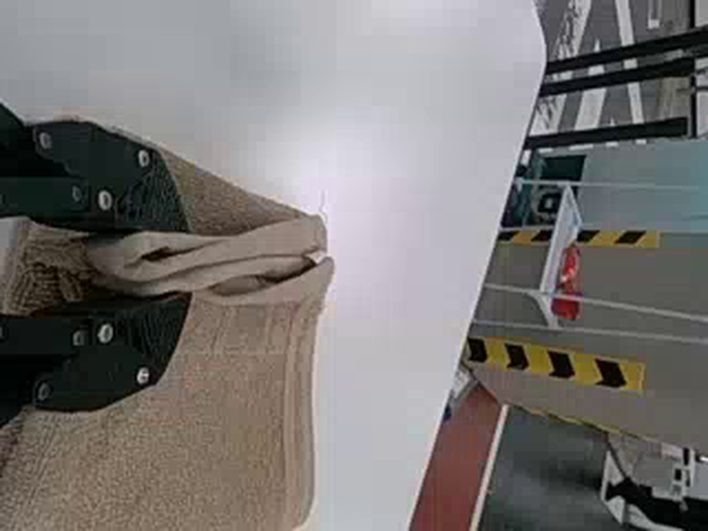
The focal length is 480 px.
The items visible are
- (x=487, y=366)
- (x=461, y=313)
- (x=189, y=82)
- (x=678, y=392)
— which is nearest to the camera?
(x=189, y=82)

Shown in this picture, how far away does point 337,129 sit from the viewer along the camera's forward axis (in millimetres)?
367

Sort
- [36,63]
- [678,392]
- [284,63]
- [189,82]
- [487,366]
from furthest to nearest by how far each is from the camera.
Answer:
[487,366] > [678,392] > [284,63] > [189,82] > [36,63]

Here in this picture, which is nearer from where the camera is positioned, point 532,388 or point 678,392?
point 678,392

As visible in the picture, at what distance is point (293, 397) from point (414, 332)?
7.16 inches

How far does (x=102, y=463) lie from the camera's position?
21.9 cm

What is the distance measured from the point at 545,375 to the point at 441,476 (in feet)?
2.533

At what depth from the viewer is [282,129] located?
323 millimetres

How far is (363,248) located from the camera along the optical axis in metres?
0.398

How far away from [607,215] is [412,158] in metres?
2.067

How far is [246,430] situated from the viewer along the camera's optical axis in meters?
0.286

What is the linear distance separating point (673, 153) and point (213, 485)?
8.852 feet

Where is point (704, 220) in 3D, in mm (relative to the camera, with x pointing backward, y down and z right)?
(-1970, -188, 1448)

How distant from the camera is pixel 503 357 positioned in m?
2.172

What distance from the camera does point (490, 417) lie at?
2784 mm

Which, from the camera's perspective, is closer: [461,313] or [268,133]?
[268,133]

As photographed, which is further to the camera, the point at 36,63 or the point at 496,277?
the point at 496,277

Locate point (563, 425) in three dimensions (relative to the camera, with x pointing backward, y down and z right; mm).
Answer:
(-4060, 1360, 1771)

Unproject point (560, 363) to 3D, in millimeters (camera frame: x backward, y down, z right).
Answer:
(-2016, 414, 869)

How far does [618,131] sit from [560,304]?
0.721m

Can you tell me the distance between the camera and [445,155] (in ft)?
1.628

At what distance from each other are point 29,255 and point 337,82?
24.7 cm

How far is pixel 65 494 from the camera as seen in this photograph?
20.7cm
